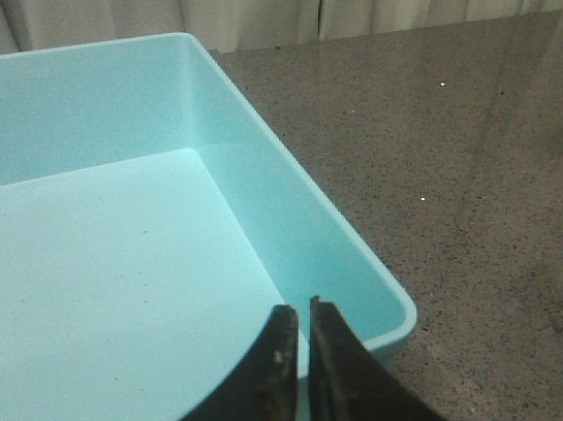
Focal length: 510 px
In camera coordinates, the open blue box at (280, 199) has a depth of 28.8 cm.
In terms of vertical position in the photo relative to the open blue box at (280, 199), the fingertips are further down.
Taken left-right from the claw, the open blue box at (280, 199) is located 1.0 cm to the left.
